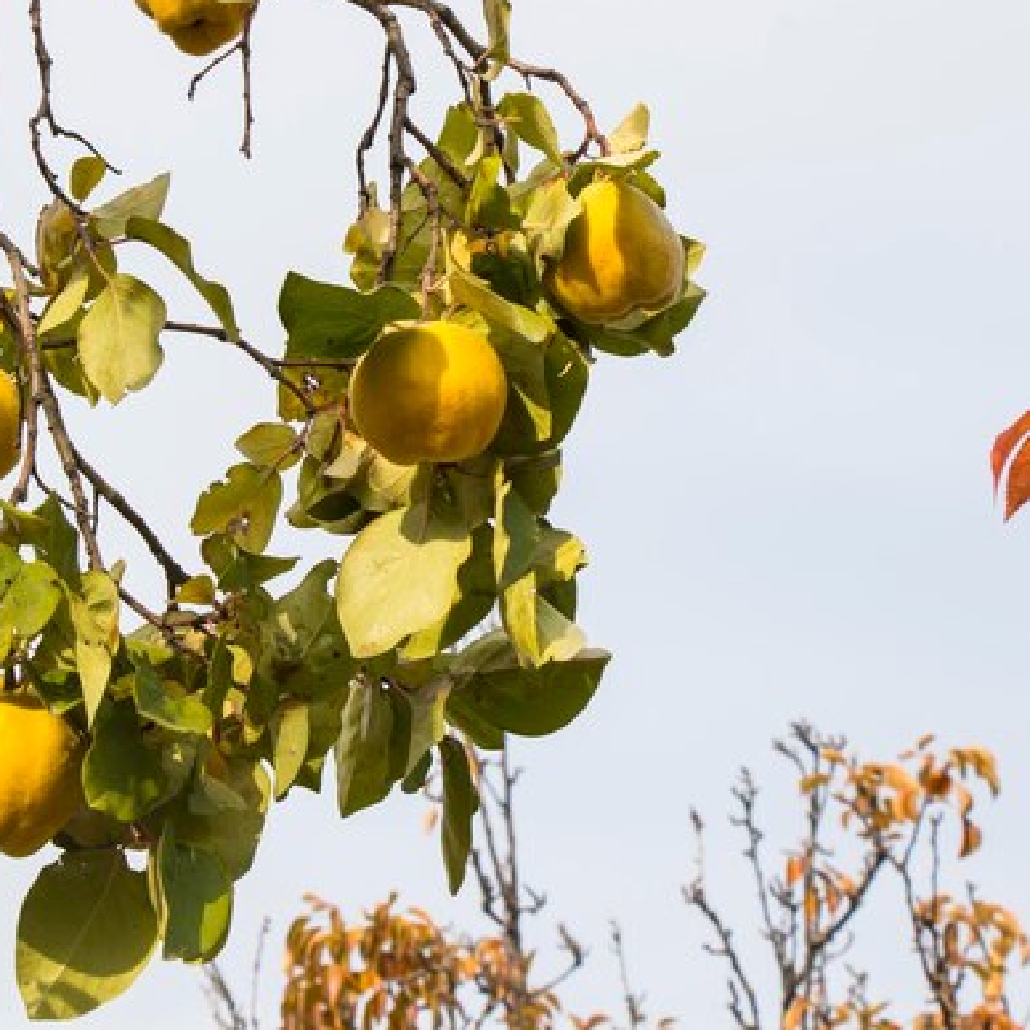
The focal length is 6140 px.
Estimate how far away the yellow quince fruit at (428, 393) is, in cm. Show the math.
Edges: (348, 393), (508, 393)
Real size ≈ 7.9 cm
Size in the image = 508 - 348 = 160 px
Depth = focal length * real size / size in the image = 6140 * 7.9 / 160 = 303.2 cm
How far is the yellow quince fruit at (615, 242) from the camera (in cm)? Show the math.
Edges: (615, 177), (615, 325)
Real size ≈ 7.4 cm
Size in the image = 325 - 177 = 148 px
Depth = focal length * real size / size in the image = 6140 * 7.4 / 148 = 307.0 cm
